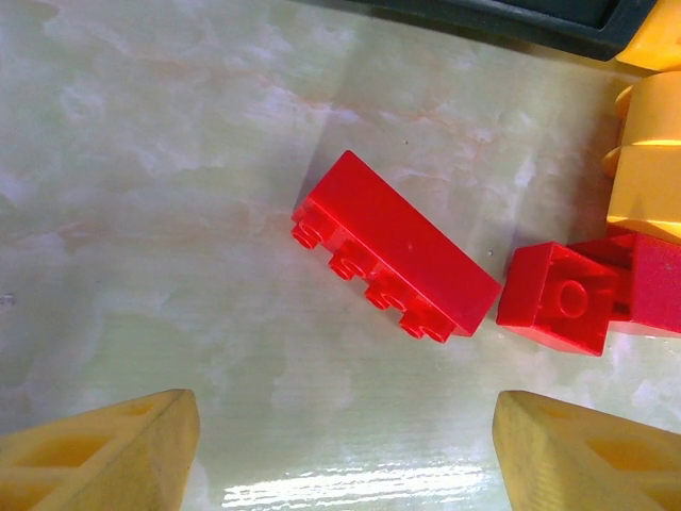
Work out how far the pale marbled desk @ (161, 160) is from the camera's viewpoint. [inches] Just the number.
5.3
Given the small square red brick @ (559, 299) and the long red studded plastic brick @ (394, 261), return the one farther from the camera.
small square red brick
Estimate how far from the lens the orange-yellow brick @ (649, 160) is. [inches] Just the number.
6.1
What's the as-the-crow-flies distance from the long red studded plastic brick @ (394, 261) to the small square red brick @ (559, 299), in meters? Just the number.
0.067
